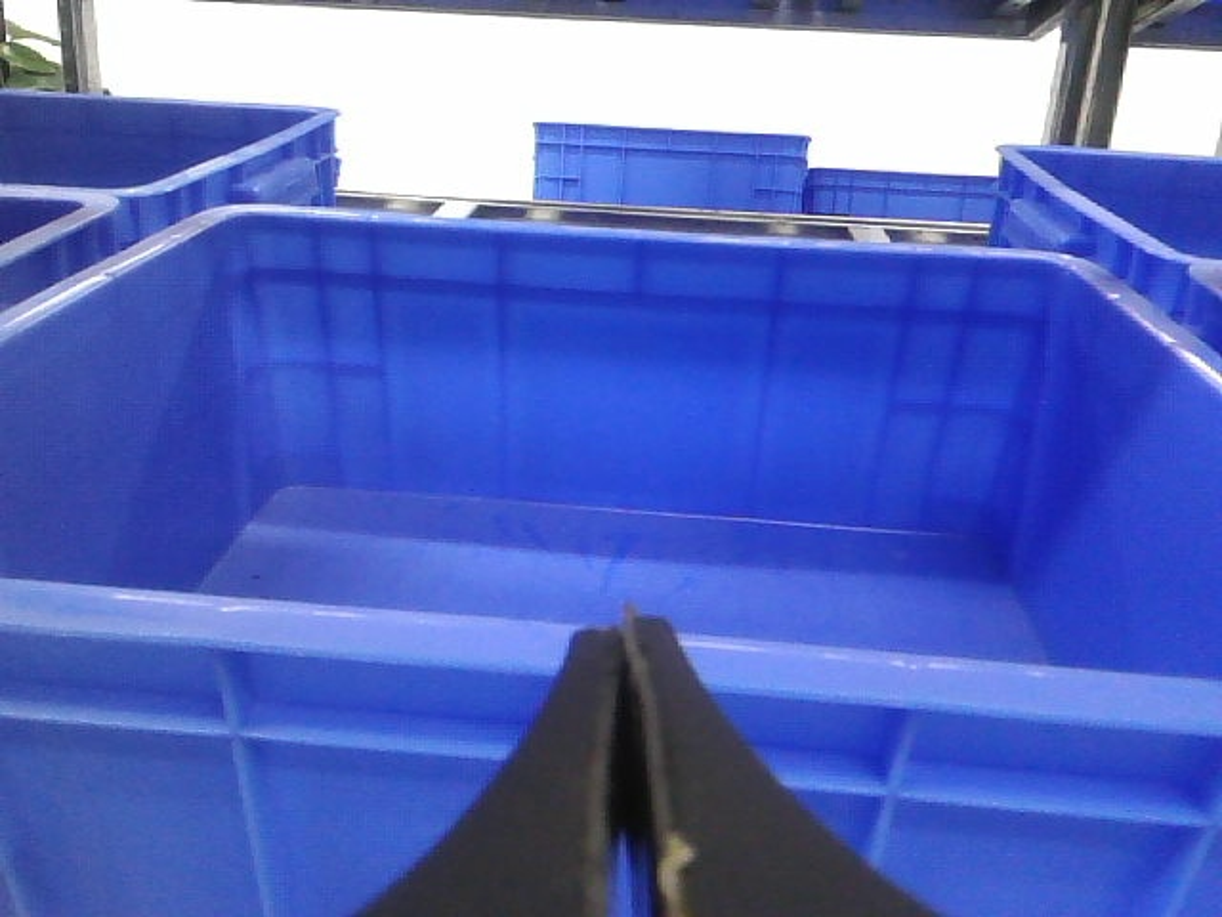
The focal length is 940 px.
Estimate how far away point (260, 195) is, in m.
0.61
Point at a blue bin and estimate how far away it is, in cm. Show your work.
Position in the image: (592, 163)
Endpoints: (535, 160), (804, 175)
Size in pixels = sqrt((804 - 535)^2 + (175 - 160)^2) = 269 px
Physical size: about 41.8 cm
Distance from the camera = focal length * physical size / size in pixels = 940 * 41.8 / 269 = 146.1 cm
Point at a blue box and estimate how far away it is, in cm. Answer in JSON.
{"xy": [837, 191], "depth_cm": 173.6}
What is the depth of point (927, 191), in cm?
172.5
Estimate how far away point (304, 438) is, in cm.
52.4
